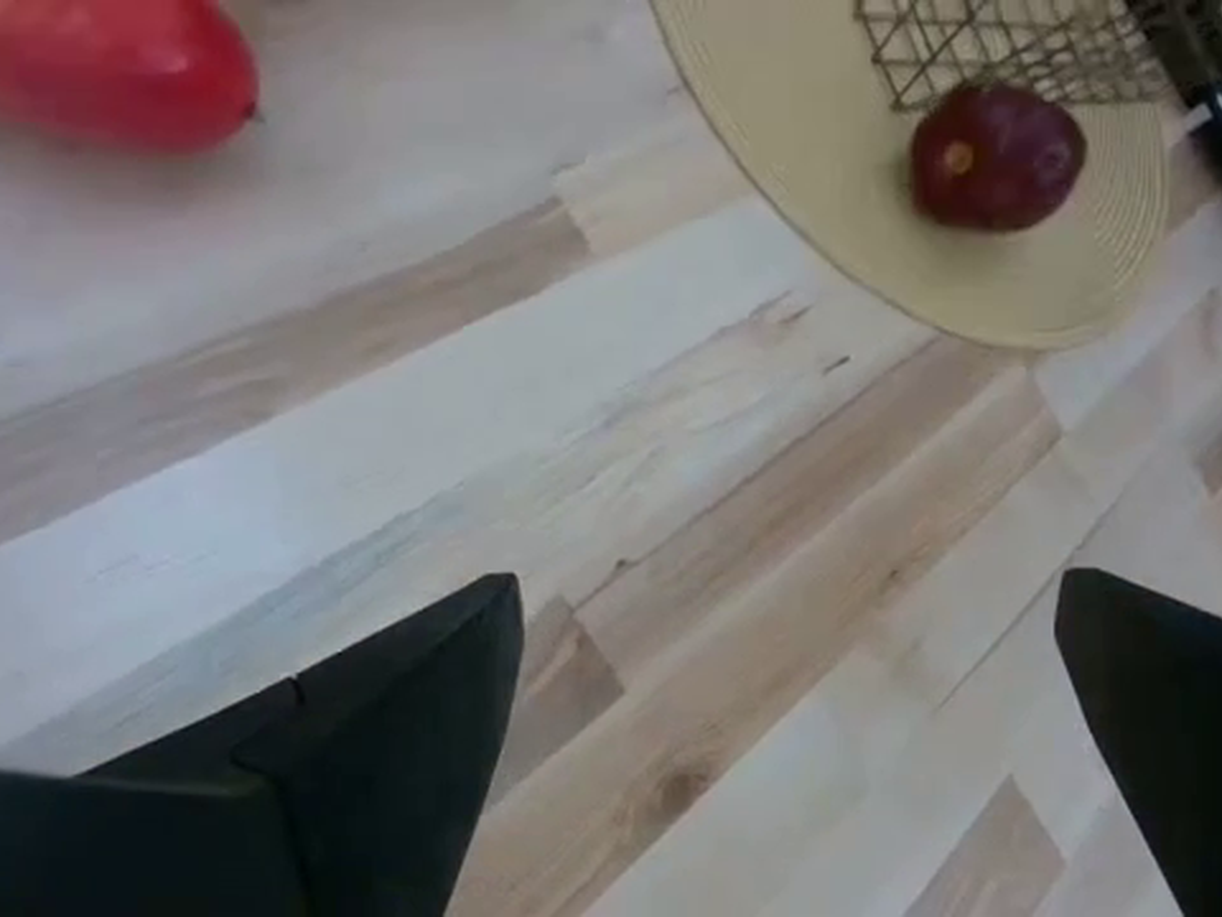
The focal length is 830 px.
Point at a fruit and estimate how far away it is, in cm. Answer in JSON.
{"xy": [999, 143], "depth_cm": 36.7}
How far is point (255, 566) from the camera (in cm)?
23.2
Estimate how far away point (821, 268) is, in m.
0.362
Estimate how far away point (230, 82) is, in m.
0.226
